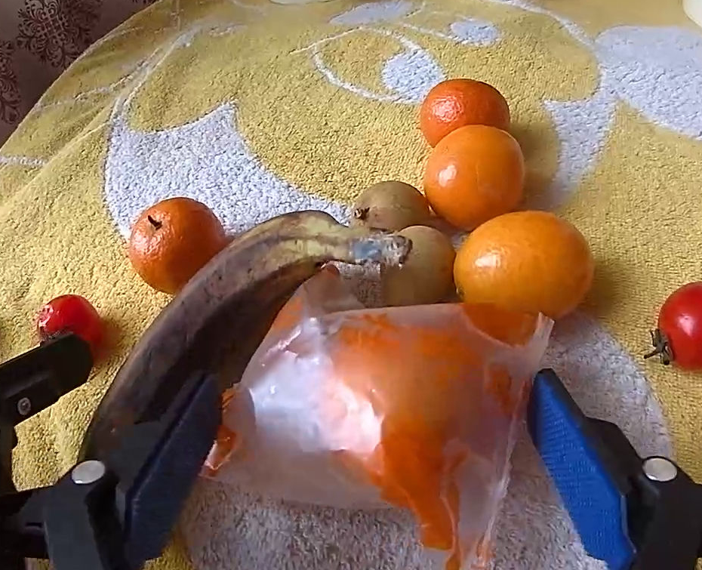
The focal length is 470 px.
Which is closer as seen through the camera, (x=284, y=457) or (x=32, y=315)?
(x=284, y=457)

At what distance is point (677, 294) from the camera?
0.121m

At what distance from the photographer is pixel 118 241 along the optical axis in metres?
0.212

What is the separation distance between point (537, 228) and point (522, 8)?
0.856 ft

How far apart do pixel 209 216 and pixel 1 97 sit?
0.493 meters

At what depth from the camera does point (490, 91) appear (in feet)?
0.587

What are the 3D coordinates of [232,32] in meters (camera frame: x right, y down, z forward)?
(-0.102, -0.209, 0.339)

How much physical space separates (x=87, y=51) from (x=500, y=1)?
39.2 centimetres

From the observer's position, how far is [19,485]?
0.445 ft

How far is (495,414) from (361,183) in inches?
5.15

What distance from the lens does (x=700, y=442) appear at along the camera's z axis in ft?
0.358

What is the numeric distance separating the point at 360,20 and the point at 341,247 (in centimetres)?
25.7

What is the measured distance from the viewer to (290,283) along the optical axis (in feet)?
0.456

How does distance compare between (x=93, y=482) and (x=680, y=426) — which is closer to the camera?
(x=93, y=482)

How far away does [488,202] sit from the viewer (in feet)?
0.518

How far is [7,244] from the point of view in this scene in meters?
0.230

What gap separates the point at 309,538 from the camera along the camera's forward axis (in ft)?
0.383

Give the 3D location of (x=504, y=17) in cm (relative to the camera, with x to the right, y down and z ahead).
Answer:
(10.7, -18.7, 27.4)

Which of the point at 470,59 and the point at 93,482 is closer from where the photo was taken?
the point at 93,482

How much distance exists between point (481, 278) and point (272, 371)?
0.066m

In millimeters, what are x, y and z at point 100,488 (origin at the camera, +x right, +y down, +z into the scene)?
(-45, 37, 68)

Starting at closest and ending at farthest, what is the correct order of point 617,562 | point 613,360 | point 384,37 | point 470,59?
point 617,562
point 613,360
point 470,59
point 384,37

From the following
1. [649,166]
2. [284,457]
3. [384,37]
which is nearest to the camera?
[284,457]
